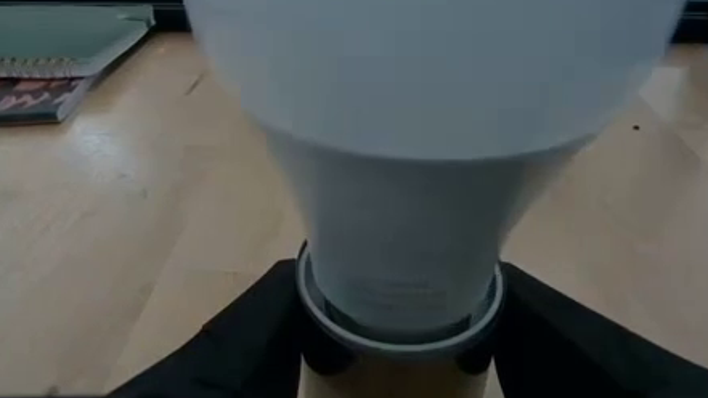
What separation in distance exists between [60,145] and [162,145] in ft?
0.19

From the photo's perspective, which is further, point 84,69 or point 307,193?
point 84,69

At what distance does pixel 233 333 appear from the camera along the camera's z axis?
0.07 meters

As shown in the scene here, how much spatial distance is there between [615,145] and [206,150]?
0.755 ft

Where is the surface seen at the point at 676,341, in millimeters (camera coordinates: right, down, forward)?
(114, 50, 184)

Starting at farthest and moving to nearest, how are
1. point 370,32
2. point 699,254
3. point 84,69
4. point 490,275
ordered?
1. point 84,69
2. point 699,254
3. point 490,275
4. point 370,32

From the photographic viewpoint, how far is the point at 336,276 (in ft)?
0.27

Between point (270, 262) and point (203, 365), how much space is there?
15.2 centimetres

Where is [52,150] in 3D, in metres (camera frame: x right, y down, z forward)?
(-0.167, -0.027, 0.284)

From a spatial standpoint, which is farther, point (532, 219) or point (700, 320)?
point (532, 219)

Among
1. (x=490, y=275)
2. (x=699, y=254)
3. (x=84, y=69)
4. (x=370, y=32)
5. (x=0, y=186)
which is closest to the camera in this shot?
(x=370, y=32)

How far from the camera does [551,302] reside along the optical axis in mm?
85

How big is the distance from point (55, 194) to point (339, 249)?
223 mm

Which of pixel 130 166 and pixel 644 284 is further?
pixel 130 166

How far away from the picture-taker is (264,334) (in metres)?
0.07

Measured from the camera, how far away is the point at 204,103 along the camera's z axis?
33.4cm

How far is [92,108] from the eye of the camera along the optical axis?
0.33 m

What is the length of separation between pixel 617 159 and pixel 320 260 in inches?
9.82

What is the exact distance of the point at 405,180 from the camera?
0.204 feet

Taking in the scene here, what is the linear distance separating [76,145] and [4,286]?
0.360 ft

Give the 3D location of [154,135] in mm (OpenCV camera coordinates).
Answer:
(-115, -37, 298)

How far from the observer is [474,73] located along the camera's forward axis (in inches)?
2.20

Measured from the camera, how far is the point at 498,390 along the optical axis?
16.9 centimetres
